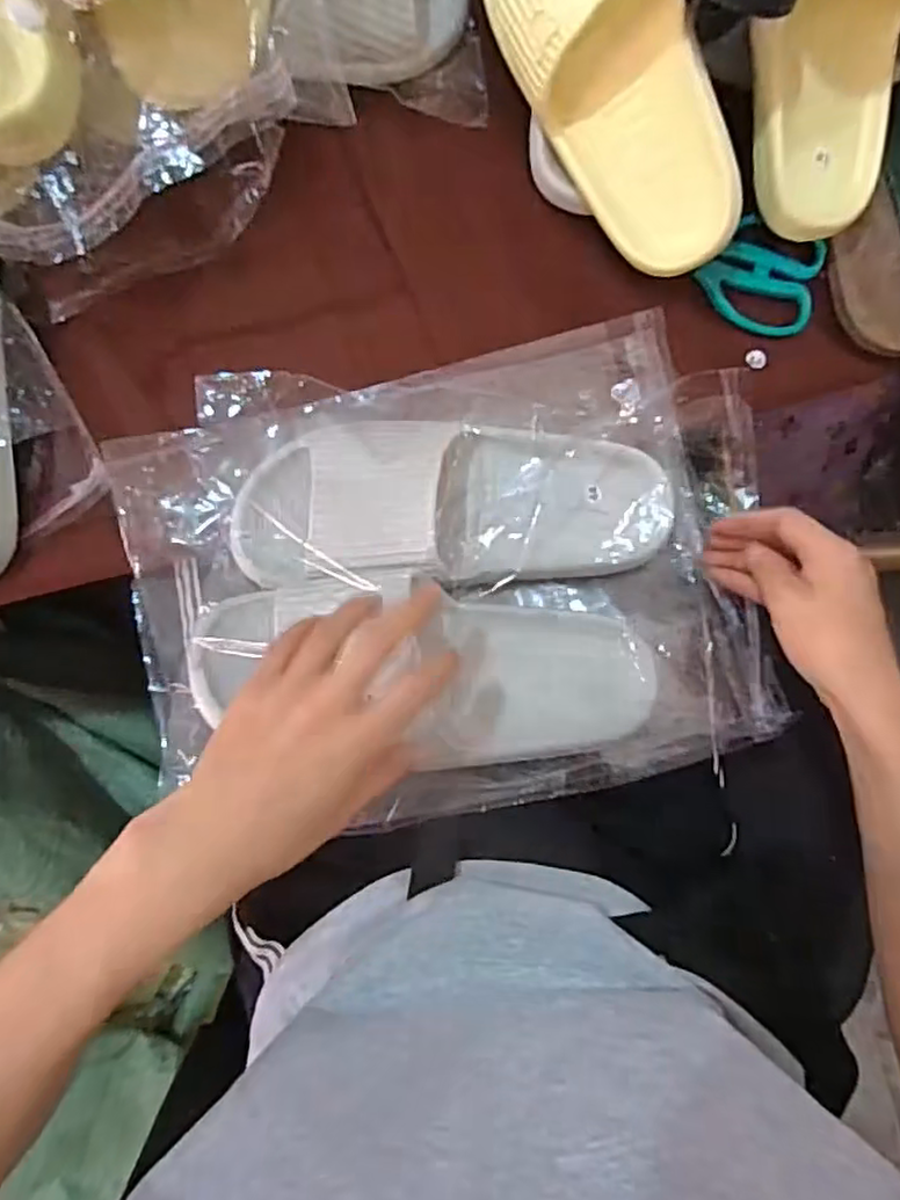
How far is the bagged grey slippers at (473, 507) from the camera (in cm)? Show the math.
Edges: (134, 590), (760, 497)
Actual span: about 40.0 cm
Span in pixels = sqrt((760 - 134)^2 + (590 - 497)^2) = 633 px
Focal length: about 750 px
Depth = focal length * actual span / span in pixels = 750 * 40.0 / 633 = 47.4 cm
